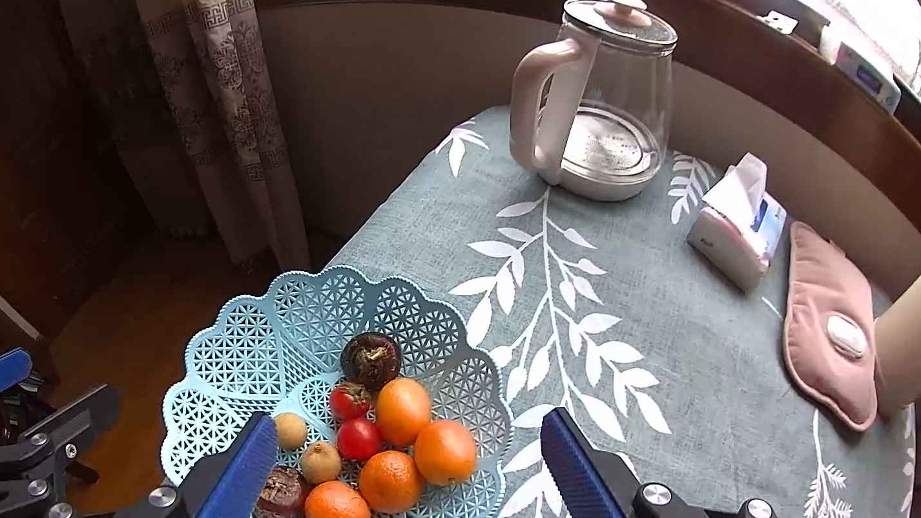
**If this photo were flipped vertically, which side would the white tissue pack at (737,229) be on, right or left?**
right

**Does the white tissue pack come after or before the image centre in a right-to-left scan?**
before

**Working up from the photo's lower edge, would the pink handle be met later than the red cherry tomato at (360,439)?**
yes

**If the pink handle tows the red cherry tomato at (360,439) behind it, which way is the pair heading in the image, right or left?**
right

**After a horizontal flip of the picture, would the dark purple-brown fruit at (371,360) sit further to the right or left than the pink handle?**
right

